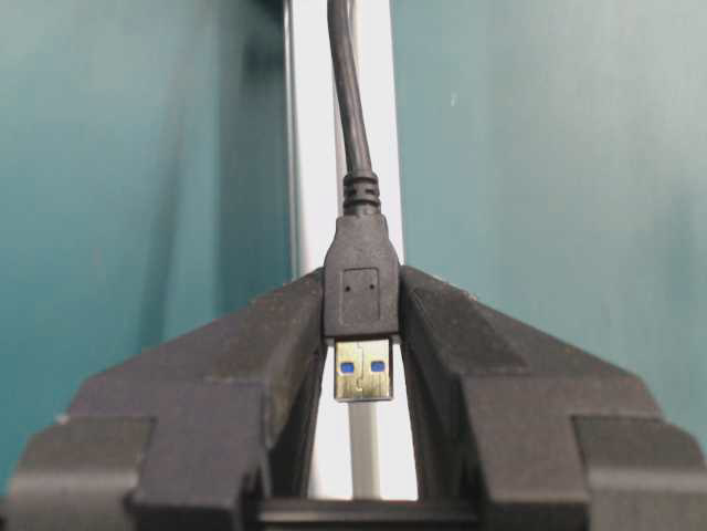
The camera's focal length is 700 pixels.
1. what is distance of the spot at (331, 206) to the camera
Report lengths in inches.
The spot at (331, 206) sits about 8 in away.
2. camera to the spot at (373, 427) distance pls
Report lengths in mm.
Close to 188 mm.
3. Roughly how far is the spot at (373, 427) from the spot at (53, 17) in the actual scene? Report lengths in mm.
Straight line: 159 mm.
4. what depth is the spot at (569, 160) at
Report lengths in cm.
I'd estimate 24 cm.
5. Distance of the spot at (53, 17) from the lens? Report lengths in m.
I'd say 0.22 m.
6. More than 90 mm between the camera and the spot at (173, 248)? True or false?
true
